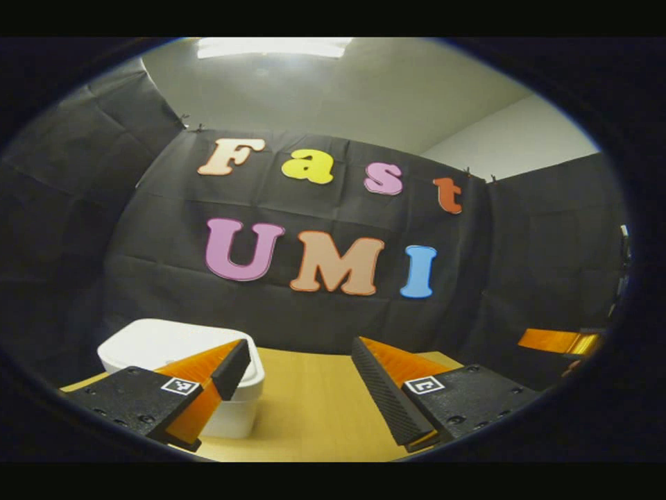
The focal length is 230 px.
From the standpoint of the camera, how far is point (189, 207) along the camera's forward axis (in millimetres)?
807

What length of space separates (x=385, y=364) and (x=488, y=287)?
37.50 inches

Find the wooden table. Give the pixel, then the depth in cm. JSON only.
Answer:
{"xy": [315, 403], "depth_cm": 47.8}

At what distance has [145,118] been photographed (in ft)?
1.93

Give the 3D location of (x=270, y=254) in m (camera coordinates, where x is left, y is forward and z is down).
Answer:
(0.249, 0.842, 0.021)

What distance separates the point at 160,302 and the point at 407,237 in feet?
3.63

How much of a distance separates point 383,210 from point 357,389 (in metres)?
0.82

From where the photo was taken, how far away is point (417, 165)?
972mm

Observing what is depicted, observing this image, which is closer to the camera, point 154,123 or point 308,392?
point 308,392

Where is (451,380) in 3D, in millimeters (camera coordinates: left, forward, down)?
(-56, 70, 64)

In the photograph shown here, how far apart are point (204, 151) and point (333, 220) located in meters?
0.81

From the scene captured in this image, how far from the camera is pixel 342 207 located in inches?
37.09

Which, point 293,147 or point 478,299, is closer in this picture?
point 478,299

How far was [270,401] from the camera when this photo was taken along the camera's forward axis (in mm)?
452

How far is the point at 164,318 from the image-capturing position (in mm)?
662

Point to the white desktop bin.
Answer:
(164,344)

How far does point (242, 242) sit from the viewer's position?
33.24 inches

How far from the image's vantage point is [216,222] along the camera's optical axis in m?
0.83
